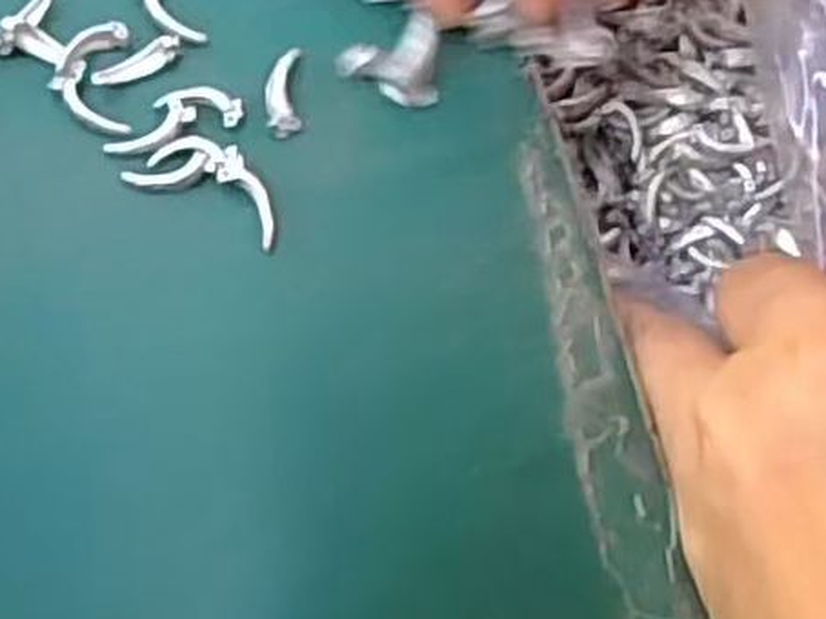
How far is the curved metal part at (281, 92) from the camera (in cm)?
25.2
